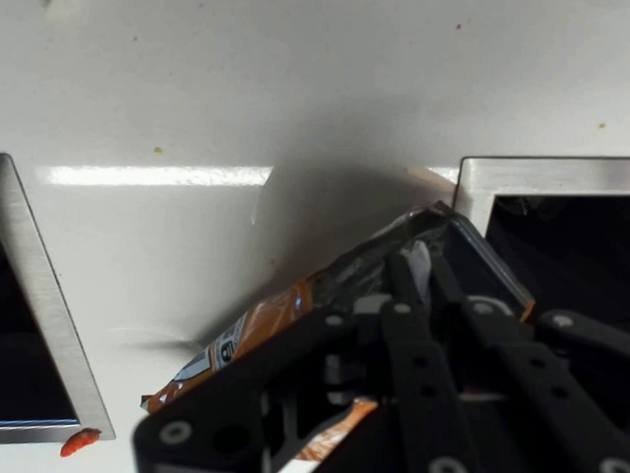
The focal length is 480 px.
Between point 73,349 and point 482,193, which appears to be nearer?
point 482,193

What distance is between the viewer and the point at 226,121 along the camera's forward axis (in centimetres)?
18.9

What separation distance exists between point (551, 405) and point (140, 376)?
23.9 cm

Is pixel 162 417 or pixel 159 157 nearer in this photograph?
pixel 162 417

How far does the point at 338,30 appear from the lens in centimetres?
17.1

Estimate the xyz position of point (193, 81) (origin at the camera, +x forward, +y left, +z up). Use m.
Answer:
(0.180, 0.045, 0.058)

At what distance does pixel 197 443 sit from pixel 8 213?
174 millimetres

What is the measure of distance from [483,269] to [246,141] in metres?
0.104

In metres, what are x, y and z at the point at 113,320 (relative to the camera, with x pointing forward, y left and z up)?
(0.247, 0.103, -0.043)

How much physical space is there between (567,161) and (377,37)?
0.321 ft

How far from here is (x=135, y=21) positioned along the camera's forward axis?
0.168 m

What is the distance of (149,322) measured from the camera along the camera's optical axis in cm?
24.9

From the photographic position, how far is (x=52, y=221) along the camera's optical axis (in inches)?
8.39

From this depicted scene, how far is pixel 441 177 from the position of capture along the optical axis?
0.205 metres

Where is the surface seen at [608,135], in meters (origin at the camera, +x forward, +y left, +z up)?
(0.196, -0.121, 0.042)

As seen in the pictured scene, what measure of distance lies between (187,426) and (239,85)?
0.131 m

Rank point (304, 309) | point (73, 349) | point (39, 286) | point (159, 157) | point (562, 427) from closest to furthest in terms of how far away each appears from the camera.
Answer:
point (562, 427)
point (304, 309)
point (159, 157)
point (39, 286)
point (73, 349)

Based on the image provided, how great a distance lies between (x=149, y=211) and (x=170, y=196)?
0.013 meters

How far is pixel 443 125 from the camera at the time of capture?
7.56 inches

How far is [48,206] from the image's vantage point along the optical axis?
8.21 inches

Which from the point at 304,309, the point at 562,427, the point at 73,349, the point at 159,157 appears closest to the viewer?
the point at 562,427

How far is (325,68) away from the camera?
0.179 m

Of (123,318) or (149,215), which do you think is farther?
(123,318)
